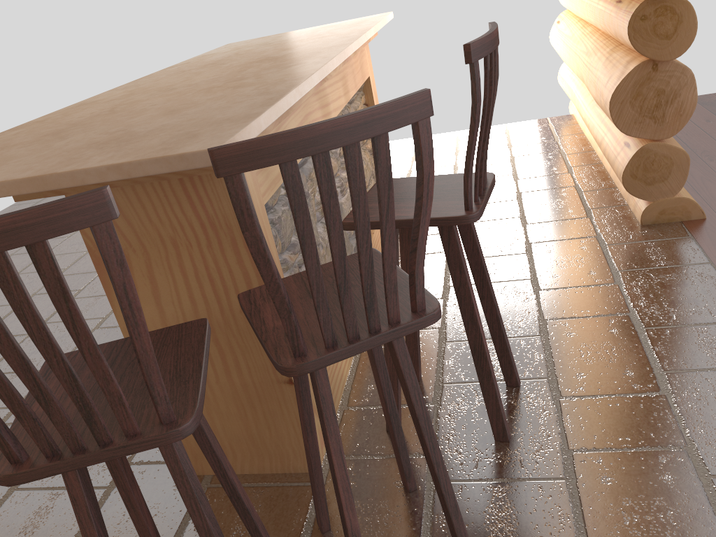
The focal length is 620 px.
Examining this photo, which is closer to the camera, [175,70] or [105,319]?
[175,70]

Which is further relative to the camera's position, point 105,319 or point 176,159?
point 105,319

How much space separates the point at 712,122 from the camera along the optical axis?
4.73m

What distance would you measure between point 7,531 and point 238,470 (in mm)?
845

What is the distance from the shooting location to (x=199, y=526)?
4.27 feet

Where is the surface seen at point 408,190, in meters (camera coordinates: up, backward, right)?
(0.26, -2.06, 0.17)

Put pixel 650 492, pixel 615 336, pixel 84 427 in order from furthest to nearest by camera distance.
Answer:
pixel 615 336
pixel 650 492
pixel 84 427

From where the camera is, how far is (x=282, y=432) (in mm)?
2117

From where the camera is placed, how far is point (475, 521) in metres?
1.86

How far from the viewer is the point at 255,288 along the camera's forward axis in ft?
5.25

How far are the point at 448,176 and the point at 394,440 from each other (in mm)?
885

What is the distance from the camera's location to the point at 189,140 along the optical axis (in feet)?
4.70

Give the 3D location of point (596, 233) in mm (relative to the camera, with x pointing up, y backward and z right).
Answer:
(191, -3422, 1318)

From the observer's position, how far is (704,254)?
118 inches

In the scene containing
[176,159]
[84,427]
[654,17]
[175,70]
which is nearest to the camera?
[84,427]

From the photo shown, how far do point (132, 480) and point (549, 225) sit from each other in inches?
110

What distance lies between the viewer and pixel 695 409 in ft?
6.89

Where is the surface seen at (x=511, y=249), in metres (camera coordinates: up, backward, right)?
(0.10, -3.45, 0.85)

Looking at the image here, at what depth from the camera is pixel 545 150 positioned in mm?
4899

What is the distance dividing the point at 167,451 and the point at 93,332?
2.55 m

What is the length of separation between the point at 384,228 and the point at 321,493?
39.9 inches

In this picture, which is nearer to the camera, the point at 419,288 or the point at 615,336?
the point at 419,288

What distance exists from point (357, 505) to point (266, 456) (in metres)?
0.38
